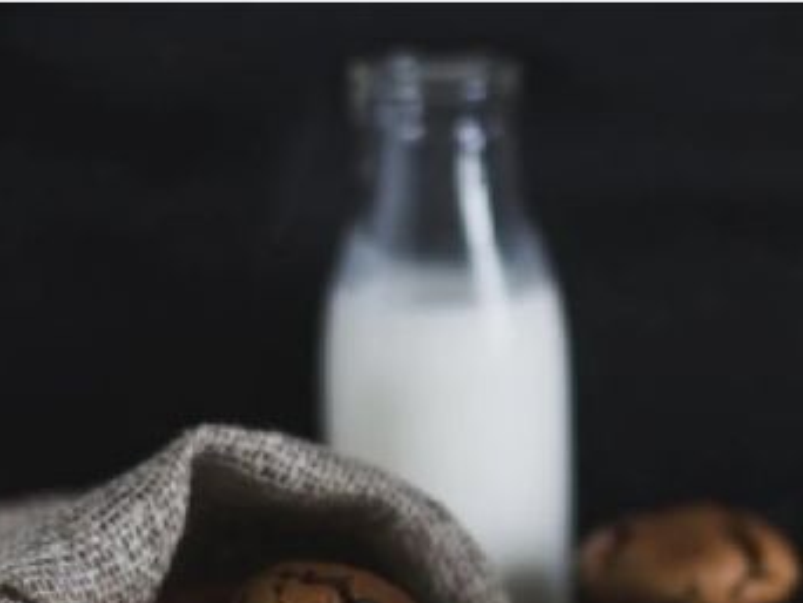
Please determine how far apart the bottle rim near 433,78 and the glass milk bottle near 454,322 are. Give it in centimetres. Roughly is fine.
Around 7 cm, point to point.
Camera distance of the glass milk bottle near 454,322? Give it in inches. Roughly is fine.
It's 39 in away.
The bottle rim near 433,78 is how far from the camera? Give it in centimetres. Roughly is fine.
That's 100 cm.
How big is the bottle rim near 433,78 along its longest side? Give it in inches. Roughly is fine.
Approximately 2 in.
